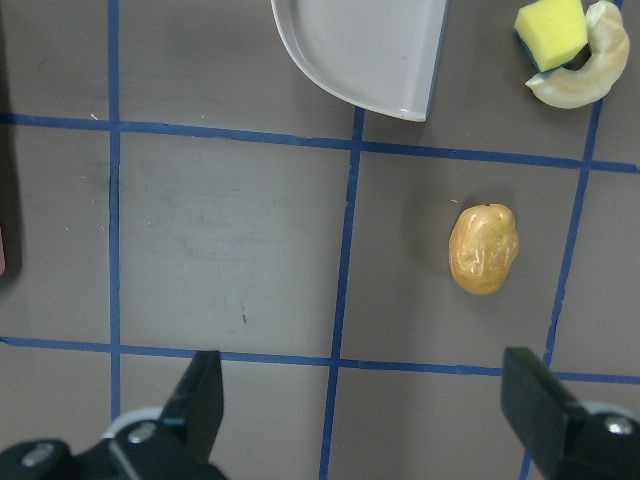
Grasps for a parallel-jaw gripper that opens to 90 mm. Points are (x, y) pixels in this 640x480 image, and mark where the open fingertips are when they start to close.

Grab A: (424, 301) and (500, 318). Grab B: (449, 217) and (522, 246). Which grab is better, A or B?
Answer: B

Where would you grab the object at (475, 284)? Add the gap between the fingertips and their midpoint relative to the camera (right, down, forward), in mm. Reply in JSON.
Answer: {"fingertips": [[445, 278], [516, 220]], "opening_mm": 90, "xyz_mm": [153, 11, 467]}

